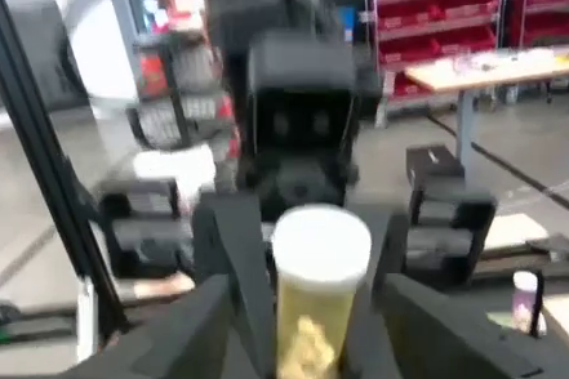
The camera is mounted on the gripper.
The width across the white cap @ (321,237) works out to 1 inch.
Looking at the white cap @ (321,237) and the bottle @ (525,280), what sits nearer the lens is the white cap.
